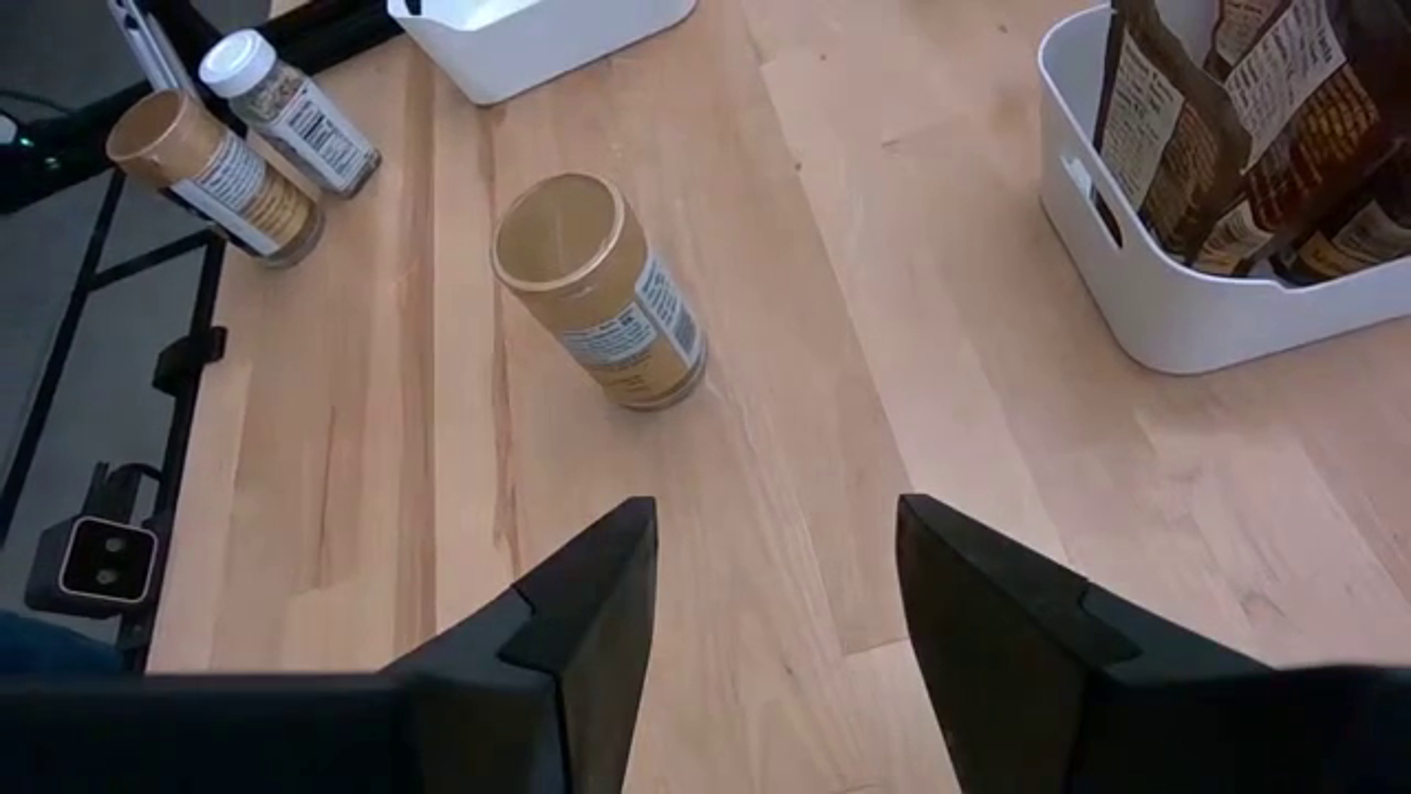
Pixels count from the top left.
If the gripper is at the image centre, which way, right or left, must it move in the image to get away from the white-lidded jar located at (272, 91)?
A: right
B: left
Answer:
A
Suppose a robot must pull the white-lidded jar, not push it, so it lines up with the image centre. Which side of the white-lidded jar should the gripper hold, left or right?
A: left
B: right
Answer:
B
